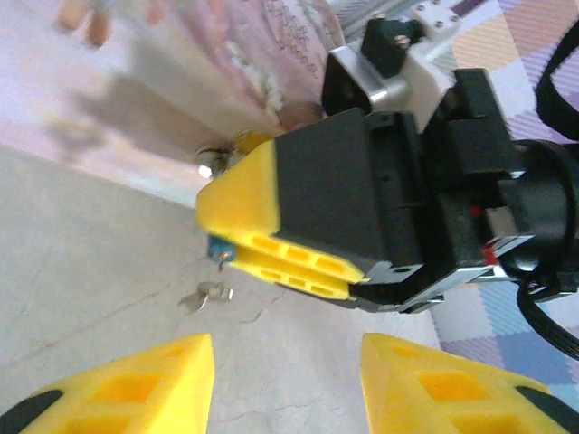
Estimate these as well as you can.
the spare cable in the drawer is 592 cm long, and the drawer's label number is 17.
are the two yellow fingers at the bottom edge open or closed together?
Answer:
open, with a gap between them
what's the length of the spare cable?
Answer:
592 cm
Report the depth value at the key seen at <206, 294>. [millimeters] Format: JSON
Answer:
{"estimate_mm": 204}
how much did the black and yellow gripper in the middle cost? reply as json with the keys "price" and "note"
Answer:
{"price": null, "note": "can't tell the price from a photo"}
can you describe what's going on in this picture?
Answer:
a black and yellow gripper reaches in from the right over a plain grey surface, with small metal items near its tip. there's pale pink flowery fabric at the top and a pastel checked pattern on the right. two more yellow fingers poke in along the bottom edge.
